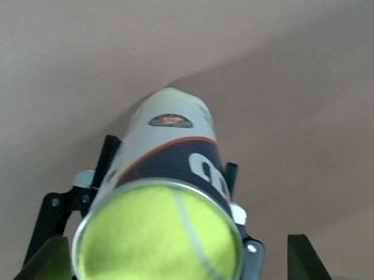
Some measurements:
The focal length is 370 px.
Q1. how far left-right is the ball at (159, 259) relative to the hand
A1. left 0.007 meters

